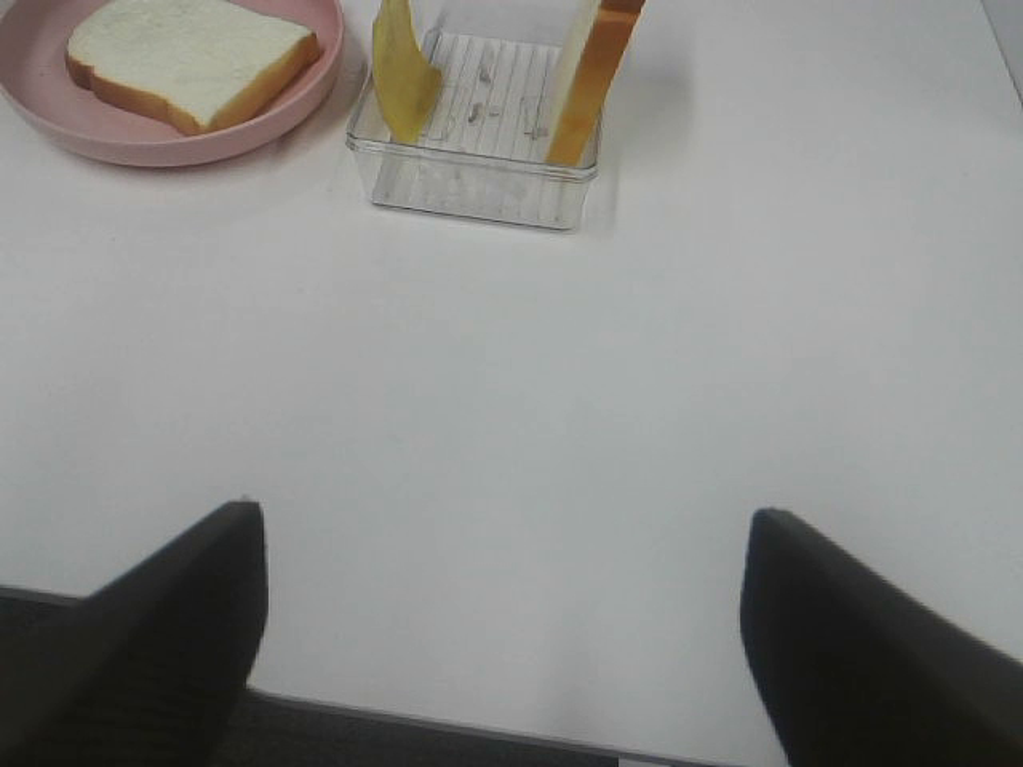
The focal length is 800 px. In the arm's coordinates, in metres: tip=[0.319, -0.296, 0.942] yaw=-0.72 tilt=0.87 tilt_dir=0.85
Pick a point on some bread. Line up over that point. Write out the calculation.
Bread: pixel (197, 64)
Where the gripper would land: (499, 706)
Gap right in the picture ≈ -0.174 m
Gap up in the picture ≈ 0.345 m
Picture right, in the arm's axes = (cos(yaw), sin(yaw)) = (cos(-0.72), sin(-0.72)) = (0.752, -0.659)
Picture up, in the arm's axes = (-sin(yaw), cos(yaw)) = (0.659, 0.752)
Move = gap right × picture right + gap up × picture up = -0.174 × (0.752, -0.659) + 0.345 × (0.659, 0.752) = (0.097, 0.374) m
Target = tip + move = (0.319, -0.296) + (0.097, 0.374) = (0.416, 0.078) m
Distance to move = √(0.097² + 0.374²) = 0.386 m
Lined up to begin with (within 0.02 m)? 0.386 ≥ 0.02, so no
